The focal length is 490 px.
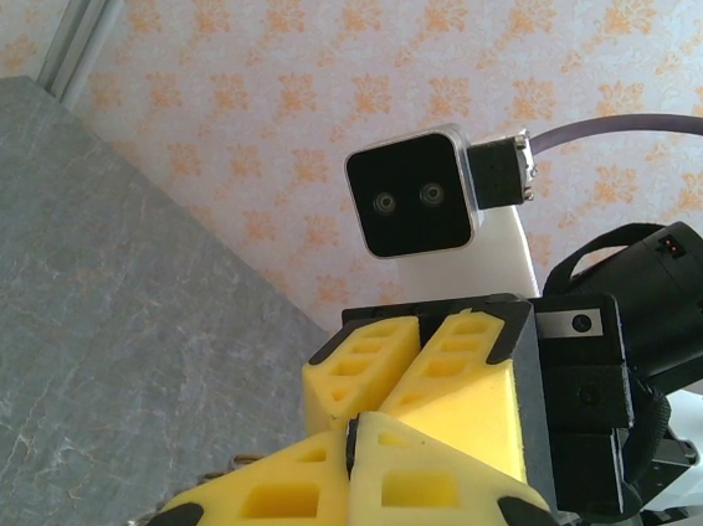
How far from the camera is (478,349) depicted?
0.121m

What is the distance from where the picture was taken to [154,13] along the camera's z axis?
0.610m

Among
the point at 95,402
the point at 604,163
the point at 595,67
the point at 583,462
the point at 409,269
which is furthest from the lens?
the point at 604,163

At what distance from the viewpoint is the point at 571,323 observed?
163 millimetres

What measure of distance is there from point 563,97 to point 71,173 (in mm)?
580

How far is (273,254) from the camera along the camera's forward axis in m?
0.729

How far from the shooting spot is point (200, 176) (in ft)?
2.293

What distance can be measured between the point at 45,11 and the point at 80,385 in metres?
0.458

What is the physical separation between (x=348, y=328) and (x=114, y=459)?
343mm

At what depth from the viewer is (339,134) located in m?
0.628

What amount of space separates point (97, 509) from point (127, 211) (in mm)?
349

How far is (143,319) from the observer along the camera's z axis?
0.514 metres

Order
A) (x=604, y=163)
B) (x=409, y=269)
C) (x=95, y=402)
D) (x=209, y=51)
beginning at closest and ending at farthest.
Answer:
(x=409, y=269)
(x=95, y=402)
(x=604, y=163)
(x=209, y=51)

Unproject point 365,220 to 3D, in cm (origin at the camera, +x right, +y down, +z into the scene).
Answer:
(0.5, -1.6, 18.7)

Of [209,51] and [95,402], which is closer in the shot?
[95,402]

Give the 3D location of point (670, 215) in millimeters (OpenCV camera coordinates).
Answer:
(379, -57, 581)

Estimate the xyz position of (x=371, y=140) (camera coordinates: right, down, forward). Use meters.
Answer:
(0.026, -0.156, 0.621)

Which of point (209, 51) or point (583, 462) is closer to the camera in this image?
point (583, 462)

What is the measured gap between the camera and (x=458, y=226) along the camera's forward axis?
0.572 ft

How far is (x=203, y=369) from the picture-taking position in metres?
0.524

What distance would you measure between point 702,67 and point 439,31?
10.87 inches

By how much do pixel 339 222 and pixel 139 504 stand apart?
414 millimetres

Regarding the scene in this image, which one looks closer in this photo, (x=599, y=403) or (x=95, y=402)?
(x=599, y=403)
